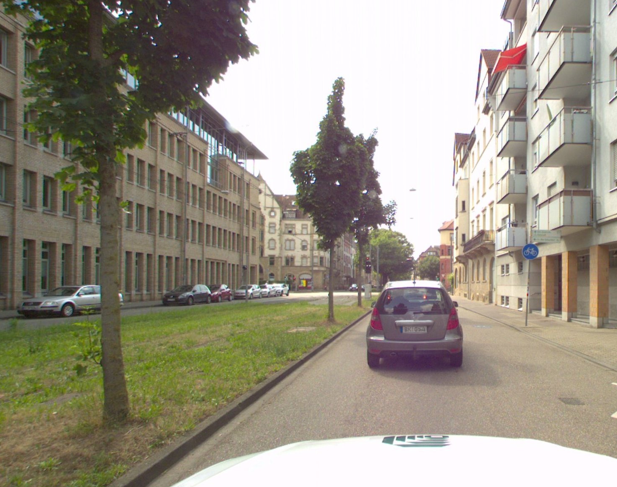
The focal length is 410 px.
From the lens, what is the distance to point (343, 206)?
1452 centimetres

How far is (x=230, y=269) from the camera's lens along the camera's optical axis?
48.8 m

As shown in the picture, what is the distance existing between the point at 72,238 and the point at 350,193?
19.7 m

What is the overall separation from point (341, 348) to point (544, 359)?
15.1 ft

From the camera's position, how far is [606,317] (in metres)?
11.5

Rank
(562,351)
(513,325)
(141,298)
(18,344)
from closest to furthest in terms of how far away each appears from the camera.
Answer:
(562,351) < (18,344) < (513,325) < (141,298)

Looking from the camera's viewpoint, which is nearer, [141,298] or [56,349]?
[56,349]

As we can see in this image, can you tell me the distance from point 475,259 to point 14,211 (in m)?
31.9

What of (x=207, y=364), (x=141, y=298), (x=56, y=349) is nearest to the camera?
(x=207, y=364)

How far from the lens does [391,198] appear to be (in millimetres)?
22946

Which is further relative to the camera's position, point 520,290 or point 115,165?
point 520,290

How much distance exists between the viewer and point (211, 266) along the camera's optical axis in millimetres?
45085

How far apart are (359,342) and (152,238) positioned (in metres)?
28.2

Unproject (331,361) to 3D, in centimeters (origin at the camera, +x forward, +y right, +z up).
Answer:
(802, 49, -229)

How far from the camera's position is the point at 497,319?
16.1 meters

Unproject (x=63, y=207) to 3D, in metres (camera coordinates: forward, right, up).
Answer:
(28.68, -13.71, 1.89)

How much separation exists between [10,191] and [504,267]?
27.5 m

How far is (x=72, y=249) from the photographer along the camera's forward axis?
1107 inches

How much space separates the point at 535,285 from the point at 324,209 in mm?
12516

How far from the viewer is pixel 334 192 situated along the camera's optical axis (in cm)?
1442

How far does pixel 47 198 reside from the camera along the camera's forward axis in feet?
104

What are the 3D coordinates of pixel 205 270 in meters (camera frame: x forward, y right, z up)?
(43.48, -9.40, -2.79)
